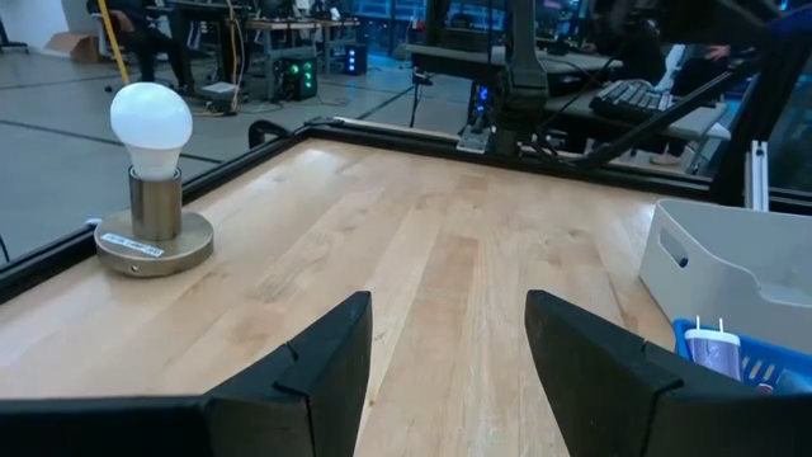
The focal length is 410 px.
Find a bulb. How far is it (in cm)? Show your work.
Position in the image: (150, 114)
Opposite edges: (151, 83), (151, 179)
Size in pixels = 179 − 83 = 96 px
Real size ≈ 7.9 cm
Depth = focal length × real size ÷ size in pixels = 410 × 7.9 ÷ 96 = 33.7 cm
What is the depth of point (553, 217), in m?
0.56
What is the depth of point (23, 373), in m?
0.27
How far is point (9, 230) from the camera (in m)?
1.93
